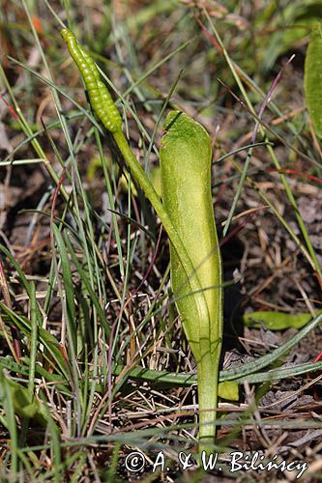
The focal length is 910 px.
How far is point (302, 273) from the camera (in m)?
0.297
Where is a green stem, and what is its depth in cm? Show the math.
Location: (203, 316)
Edges: (119, 130), (212, 443)
Span in the image = √((212 - 119)² + (443 - 130)²) = 327 px
Physical span ≈ 8.4 cm
Depth = focal length · physical span / span in the image = 910 · 8.4 / 327 = 23.4 cm
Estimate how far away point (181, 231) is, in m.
0.243
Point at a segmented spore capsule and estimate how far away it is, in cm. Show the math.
Location: (94, 84)
Edges: (65, 28), (117, 130)
Span in the image = √((117 - 65)² + (130 - 28)²) = 114 px
Physical span ≈ 3.0 cm
Depth = focal length · physical span / span in the image = 910 · 3.0 / 114 = 23.9 cm
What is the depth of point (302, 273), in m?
0.297
